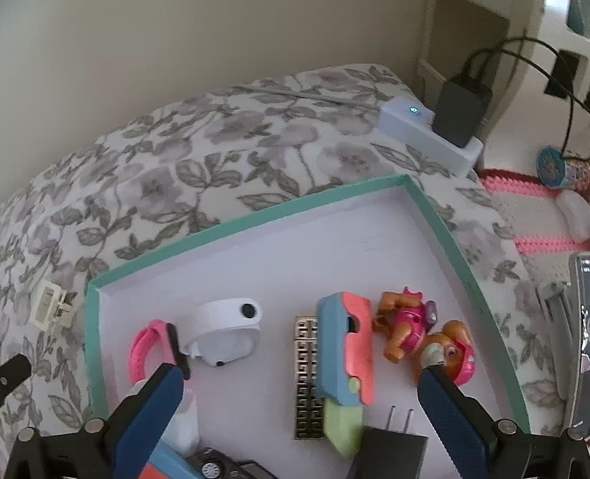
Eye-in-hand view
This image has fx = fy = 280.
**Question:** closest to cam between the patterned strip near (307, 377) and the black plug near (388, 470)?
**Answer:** The black plug, by the look of it.

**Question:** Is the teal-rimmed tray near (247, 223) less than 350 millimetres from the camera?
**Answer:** yes

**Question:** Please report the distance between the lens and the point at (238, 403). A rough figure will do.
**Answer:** Close to 167 millimetres.

